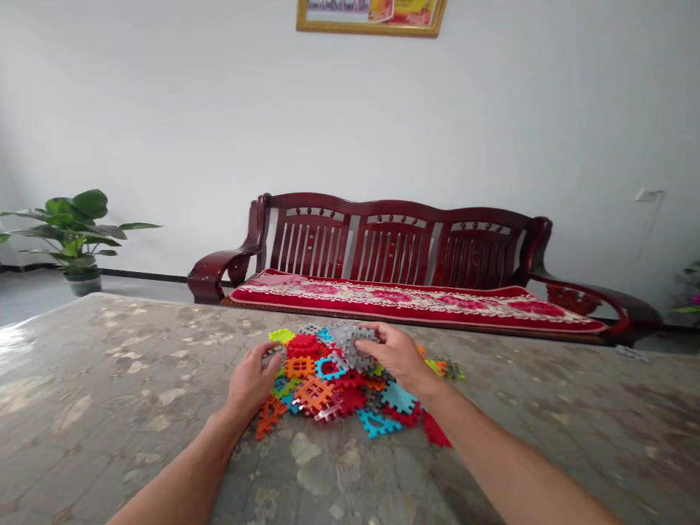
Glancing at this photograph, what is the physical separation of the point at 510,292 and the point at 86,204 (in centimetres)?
262.9

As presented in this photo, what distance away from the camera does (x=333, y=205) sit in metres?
1.344

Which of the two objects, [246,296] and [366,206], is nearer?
[246,296]

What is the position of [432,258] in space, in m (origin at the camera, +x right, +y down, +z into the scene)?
(0.502, -0.035, 1.491)

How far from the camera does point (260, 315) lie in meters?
0.614

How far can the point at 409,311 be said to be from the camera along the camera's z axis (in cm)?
99.1

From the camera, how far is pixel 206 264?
868 mm

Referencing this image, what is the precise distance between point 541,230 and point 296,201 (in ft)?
4.627

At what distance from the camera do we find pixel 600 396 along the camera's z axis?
0.513m

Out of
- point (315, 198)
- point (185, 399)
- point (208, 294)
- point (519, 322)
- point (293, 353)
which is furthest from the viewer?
point (315, 198)

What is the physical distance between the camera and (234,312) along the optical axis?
616 millimetres

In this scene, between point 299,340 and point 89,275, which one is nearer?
point 299,340

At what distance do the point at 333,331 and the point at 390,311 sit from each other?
2.010ft

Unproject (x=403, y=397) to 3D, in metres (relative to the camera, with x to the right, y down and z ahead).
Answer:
(0.086, 0.297, 0.398)

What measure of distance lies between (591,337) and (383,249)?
99.8cm

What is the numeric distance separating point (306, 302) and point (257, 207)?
0.804 m

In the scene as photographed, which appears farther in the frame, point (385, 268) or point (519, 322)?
point (385, 268)

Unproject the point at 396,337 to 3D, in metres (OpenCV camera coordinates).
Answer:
(0.068, 0.150, 0.360)

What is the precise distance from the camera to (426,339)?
0.618 m

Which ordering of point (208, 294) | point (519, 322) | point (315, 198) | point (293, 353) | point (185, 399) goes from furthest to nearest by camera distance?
point (315, 198) → point (519, 322) → point (208, 294) → point (293, 353) → point (185, 399)

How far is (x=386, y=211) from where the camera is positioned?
1.414 meters

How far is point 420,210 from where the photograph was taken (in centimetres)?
143.3

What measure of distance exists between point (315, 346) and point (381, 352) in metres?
0.188
